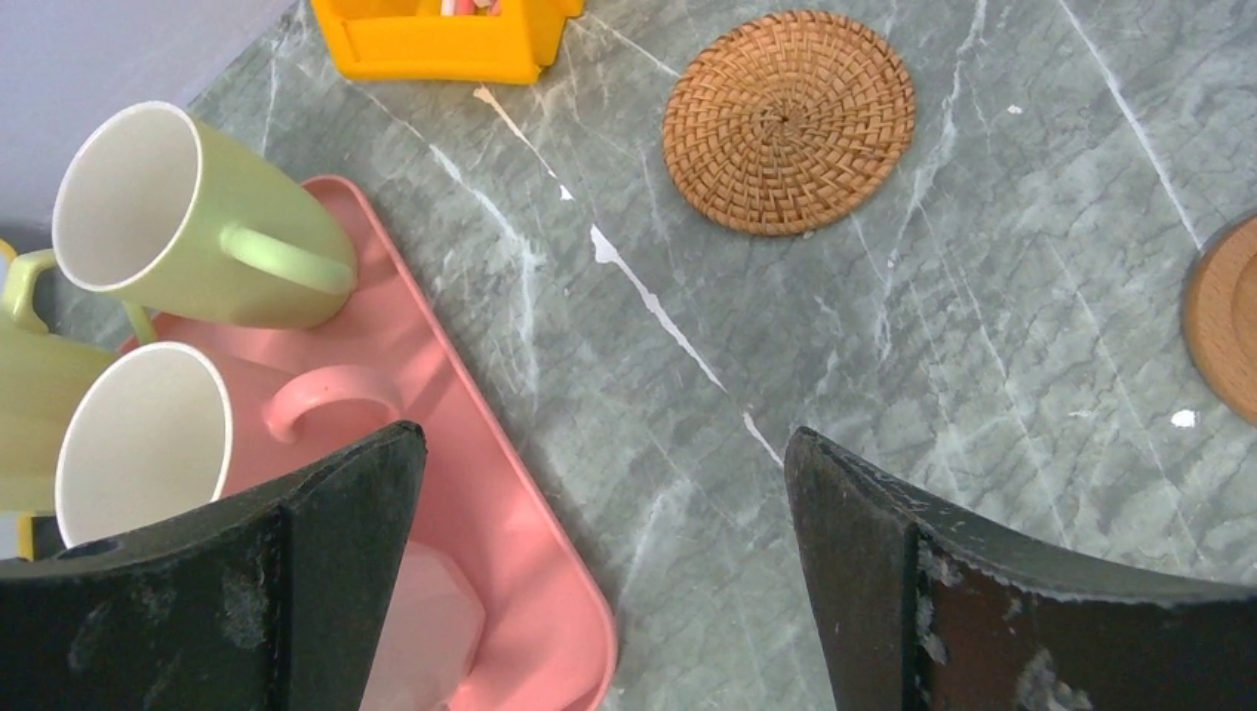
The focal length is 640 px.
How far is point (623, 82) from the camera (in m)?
0.314
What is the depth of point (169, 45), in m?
0.394
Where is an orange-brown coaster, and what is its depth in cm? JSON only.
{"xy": [1219, 314], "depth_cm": 21.2}
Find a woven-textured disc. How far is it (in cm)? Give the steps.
Position in the image: (792, 107)
Edges: (691, 202), (884, 41)
Apparent span = sqrt((884 - 691)^2 + (202 - 41)^2) = 251 px
Physical span ≈ 10.6 cm
Distance from the camera = focal length * physical span / apparent span = 640 * 10.6 / 251 = 27.0 cm
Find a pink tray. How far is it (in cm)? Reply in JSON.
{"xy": [486, 522], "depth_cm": 28.3}
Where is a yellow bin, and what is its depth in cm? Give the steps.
Position in the image: (395, 40)
Edges: (326, 42), (559, 42)
Apparent span = 559 - 326 = 233 px
Physical span ≈ 12.0 cm
Distance from the camera = focal length * physical span / apparent span = 640 * 12.0 / 233 = 33.0 cm
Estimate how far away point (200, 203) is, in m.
0.239
